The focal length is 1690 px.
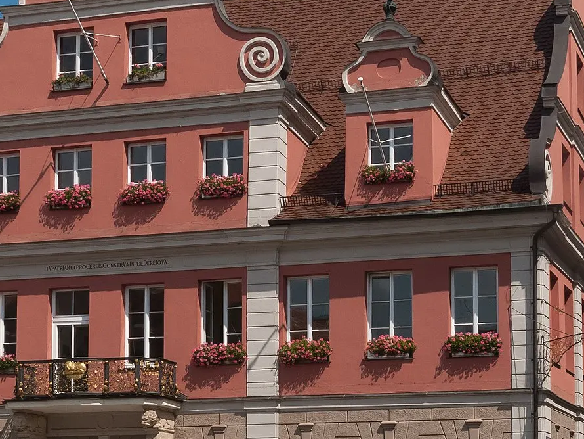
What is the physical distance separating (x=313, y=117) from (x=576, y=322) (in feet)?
26.8

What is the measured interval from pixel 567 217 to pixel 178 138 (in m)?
9.25

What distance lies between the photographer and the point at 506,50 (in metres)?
41.3

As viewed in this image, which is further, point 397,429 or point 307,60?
point 307,60

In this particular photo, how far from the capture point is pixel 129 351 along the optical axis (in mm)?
38686

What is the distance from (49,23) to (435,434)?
13.5 m

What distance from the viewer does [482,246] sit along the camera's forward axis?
120 ft

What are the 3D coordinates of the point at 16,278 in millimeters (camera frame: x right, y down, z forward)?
(-6536, 1391, 39736)

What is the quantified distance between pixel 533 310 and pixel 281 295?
5.66 metres

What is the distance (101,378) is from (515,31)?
43.8ft

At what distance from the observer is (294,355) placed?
37279 millimetres

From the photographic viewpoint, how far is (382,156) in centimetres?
3770

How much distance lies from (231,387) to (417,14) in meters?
11.6

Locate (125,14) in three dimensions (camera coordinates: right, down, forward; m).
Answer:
(-3.93, -4.85, 39.88)

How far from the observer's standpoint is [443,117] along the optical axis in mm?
38233

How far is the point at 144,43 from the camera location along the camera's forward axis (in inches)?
1566

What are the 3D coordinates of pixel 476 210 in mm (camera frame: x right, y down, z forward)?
(3905, -186, 36073)

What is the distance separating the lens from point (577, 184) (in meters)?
42.6

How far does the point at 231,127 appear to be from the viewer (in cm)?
3855
